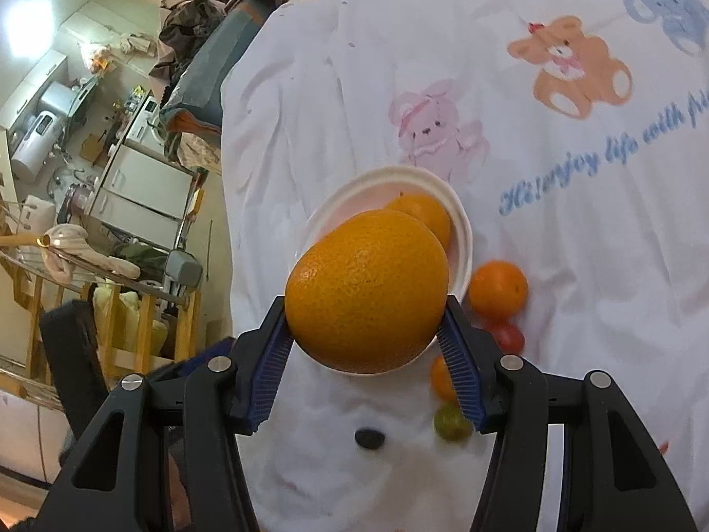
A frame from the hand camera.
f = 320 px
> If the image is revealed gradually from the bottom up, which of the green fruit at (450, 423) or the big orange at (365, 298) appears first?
the green fruit
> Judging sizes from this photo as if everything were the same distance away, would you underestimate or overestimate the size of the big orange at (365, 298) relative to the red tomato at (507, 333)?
overestimate
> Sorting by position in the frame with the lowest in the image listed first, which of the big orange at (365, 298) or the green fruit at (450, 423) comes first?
the green fruit
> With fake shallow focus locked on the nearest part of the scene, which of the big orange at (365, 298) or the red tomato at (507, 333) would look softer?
the red tomato
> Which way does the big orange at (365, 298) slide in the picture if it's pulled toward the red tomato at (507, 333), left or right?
right
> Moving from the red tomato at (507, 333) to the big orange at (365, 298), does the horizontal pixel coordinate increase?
no
